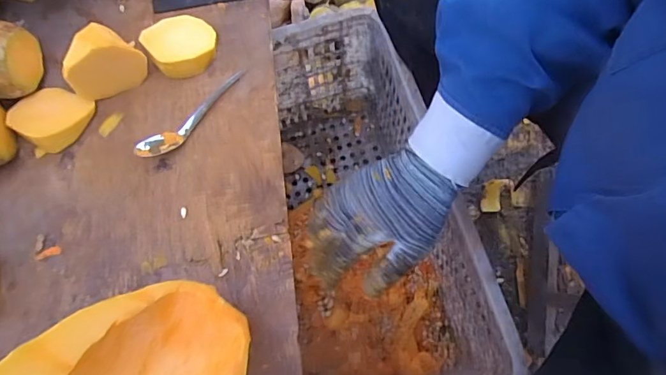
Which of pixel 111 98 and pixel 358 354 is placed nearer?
pixel 111 98

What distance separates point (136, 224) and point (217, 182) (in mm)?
96

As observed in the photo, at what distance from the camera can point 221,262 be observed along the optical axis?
1.466 ft

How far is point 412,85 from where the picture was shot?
57.4cm

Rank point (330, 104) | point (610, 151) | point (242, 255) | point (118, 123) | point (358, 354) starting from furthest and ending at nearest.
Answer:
point (330, 104) → point (358, 354) → point (118, 123) → point (242, 255) → point (610, 151)

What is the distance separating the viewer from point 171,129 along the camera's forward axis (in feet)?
1.684

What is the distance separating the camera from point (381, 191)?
379 mm

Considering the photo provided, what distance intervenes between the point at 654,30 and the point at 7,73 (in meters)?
0.582

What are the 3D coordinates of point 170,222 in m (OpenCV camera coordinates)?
(-0.170, 0.037, 0.471)

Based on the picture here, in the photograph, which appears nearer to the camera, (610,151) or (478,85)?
(610,151)

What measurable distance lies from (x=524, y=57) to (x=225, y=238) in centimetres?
31.4

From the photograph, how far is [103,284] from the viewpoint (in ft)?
1.501

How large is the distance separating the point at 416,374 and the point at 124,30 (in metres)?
0.622

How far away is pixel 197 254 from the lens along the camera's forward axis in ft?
1.482

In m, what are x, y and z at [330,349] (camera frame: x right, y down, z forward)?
(-0.003, 0.225, 0.627)

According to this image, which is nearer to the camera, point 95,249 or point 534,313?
point 95,249

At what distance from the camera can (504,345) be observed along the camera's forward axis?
1.571ft

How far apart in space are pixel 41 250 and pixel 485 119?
454mm

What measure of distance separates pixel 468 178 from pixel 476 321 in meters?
0.260

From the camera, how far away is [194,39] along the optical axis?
524 millimetres

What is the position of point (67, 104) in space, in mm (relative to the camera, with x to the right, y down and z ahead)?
(-311, -97, 530)

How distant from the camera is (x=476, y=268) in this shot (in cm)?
50.5

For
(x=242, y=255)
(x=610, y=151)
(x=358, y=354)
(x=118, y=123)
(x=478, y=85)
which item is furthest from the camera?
(x=358, y=354)
